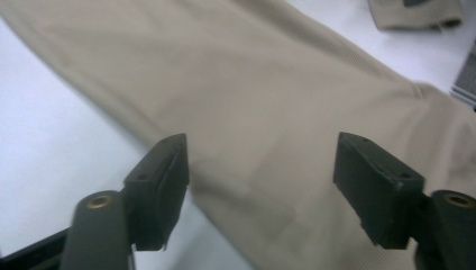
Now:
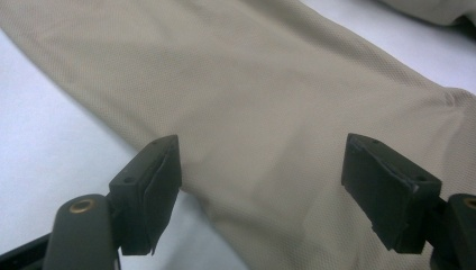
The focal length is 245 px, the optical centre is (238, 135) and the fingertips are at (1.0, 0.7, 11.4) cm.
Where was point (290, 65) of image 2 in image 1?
[274, 59]
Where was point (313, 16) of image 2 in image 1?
[297, 15]
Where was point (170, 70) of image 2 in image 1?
[162, 60]
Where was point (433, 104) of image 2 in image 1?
[402, 96]
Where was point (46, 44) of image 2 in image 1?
[44, 32]
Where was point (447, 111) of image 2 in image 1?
[414, 103]
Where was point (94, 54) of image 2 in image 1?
[90, 43]
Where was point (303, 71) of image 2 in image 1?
[285, 64]
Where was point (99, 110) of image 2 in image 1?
[93, 94]
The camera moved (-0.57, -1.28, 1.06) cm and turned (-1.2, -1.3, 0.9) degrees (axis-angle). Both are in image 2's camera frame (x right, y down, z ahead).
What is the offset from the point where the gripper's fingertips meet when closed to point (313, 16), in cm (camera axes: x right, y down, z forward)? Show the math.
In image 1: (297, 15)
Lens distortion: small, but the parallax is too slight for a reliable depth
Estimated depth ~ 17.0 cm
Right of the camera = (x - centre x) * depth / focal length = (313 - 238) * 17.0 / 245 = 5.2 cm
Down from the camera = (y - centre y) * depth / focal length = (16 - 135) * 17.0 / 245 = -8.3 cm
Offset = (right, down, depth) - fingertips = (5.2, -8.3, 17.0) - (1.0, 0.7, 11.4) = (4.2, -9.0, 5.6) cm
Between the fingers? no
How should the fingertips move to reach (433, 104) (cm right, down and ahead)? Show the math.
In image 1: (402, 96)
Lens distortion: small
Without the rotation = (402, 96) rotated by (1.2, 1.3, -0.9) degrees = (410, 87)
Parallax in x = 410 - 433 = -23 px
Pixels from centre = 410 - 238 = 172 px
Depth = (focal length * move right - pixels from centre * move ahead) / parallax = (245 * (-0.57) - 172 * 1.06) / (-23) = (-139.65 - 182.32) / (-23) = -321.97 / (-23) = 14.0 cm
Right of the camera ~ 11.3 cm
Down from the camera ~ -1.8 cm
Offset = (right, down, depth) - fingertips = (11.3, -1.8, 14.0) - (1.0, 0.7, 11.4) = (10.3, -2.5, 2.6) cm
Between the fingers? no
